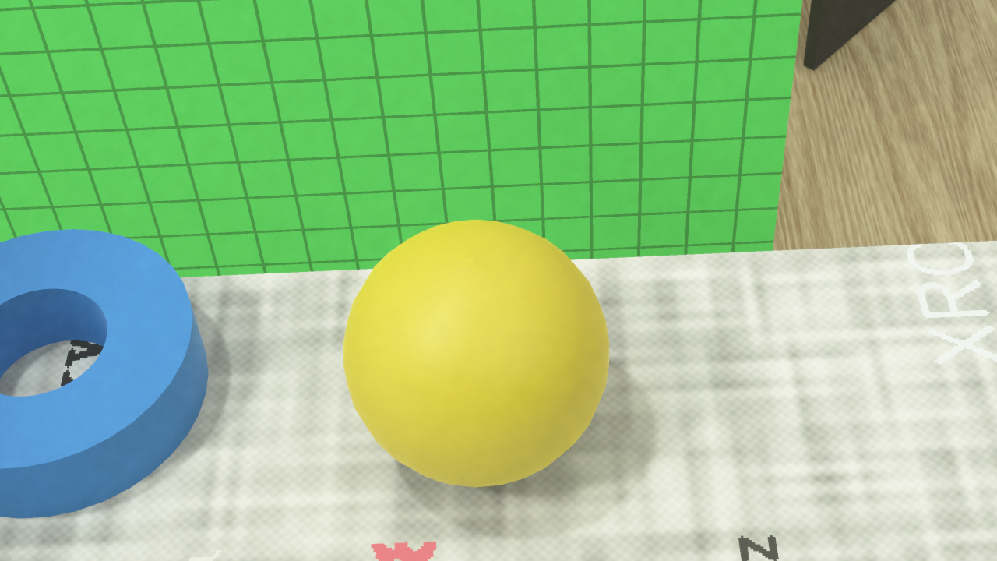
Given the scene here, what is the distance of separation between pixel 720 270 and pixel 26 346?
6.71 inches

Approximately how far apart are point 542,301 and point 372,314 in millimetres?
35

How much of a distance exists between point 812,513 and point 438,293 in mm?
96

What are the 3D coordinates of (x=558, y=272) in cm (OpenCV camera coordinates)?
(1.2, -0.2, 31.0)

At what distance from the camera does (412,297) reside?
0.991 ft

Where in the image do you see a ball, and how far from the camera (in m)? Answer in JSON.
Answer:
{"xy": [476, 353], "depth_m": 0.296}

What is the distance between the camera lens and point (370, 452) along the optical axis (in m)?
0.34

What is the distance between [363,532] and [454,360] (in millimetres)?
55

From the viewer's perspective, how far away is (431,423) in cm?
30.1

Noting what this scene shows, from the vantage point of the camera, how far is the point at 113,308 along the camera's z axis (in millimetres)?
351

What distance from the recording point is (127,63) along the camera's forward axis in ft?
2.56

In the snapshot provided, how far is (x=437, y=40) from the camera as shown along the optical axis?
2.531ft

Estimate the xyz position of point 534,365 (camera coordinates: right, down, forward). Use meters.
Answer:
(0.007, 0.017, 0.299)

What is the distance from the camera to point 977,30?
1702mm

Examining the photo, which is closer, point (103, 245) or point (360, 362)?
point (360, 362)

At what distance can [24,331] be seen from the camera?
364 mm

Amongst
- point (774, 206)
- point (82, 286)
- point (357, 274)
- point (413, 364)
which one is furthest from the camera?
point (774, 206)

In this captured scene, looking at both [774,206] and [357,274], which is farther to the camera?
[774,206]
